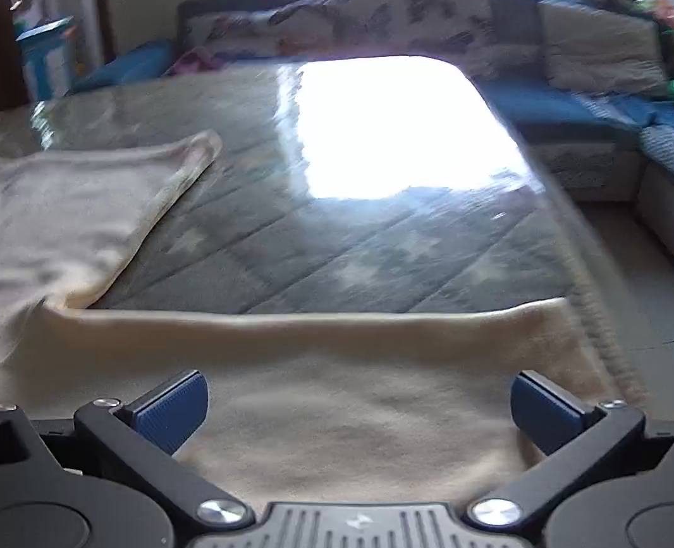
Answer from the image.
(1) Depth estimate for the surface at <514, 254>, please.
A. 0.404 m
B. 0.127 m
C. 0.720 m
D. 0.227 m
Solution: D. 0.227 m
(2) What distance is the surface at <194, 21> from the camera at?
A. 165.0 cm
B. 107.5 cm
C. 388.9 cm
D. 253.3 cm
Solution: A. 165.0 cm
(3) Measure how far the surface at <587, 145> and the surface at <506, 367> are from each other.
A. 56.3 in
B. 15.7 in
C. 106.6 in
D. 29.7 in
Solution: A. 56.3 in
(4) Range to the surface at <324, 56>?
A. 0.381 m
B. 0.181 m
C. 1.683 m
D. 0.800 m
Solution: C. 1.683 m
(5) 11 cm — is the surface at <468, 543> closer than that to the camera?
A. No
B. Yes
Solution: B. Yes
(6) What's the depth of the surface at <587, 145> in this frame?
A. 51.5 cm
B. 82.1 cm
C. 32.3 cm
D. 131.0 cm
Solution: D. 131.0 cm
